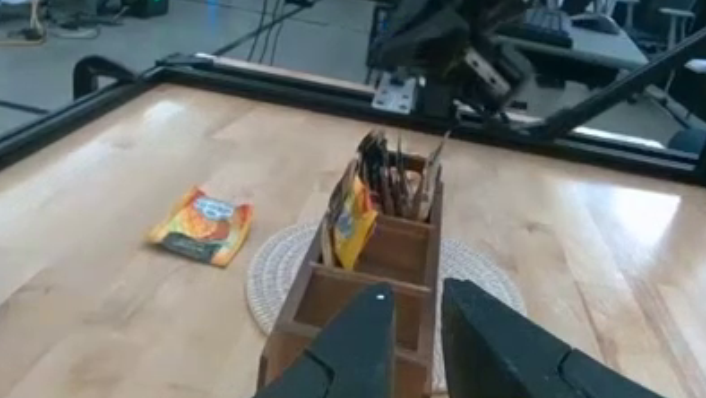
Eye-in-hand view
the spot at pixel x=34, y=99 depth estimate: 253 cm
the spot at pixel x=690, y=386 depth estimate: 37 cm
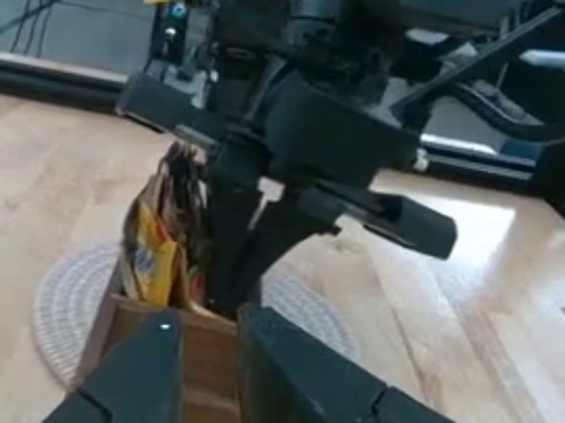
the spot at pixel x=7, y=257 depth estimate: 42 cm
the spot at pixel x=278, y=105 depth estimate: 30 cm
